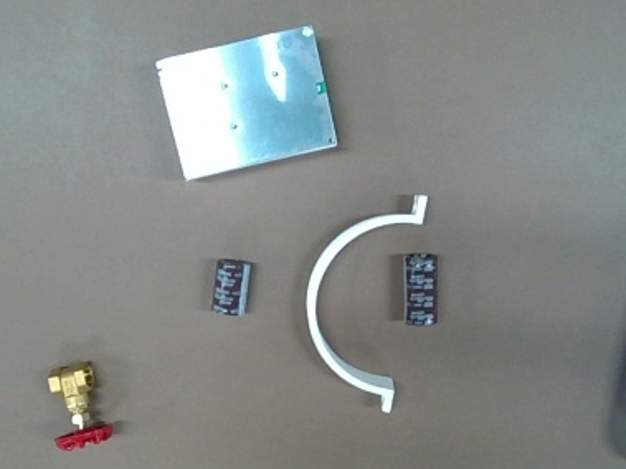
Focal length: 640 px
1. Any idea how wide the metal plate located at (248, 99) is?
About 12.9 cm
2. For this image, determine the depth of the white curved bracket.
About 58.5 cm
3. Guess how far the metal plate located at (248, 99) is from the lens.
About 52.1 cm
